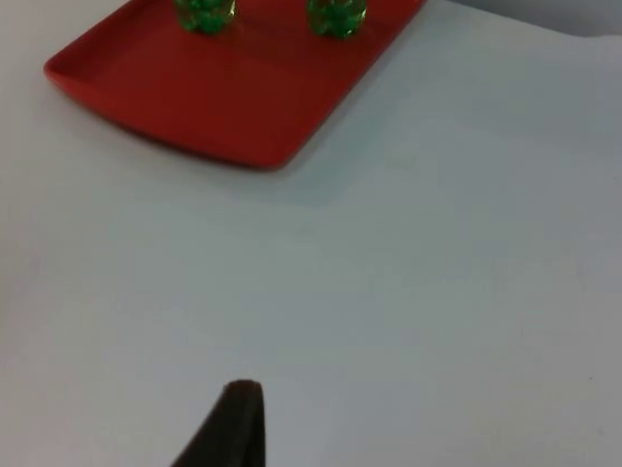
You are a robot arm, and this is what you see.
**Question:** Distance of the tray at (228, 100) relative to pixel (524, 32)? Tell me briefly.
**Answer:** Roughly 319 millimetres.

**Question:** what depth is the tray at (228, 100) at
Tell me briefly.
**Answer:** Its depth is about 617 millimetres.

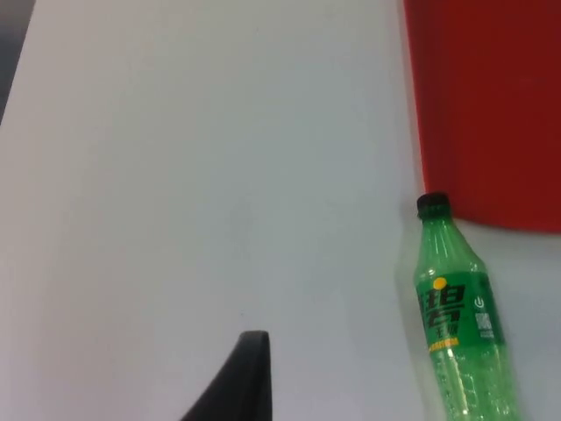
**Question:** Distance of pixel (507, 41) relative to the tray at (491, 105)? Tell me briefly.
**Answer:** Roughly 96 millimetres.

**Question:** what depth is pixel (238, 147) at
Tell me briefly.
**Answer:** Its depth is about 559 millimetres.

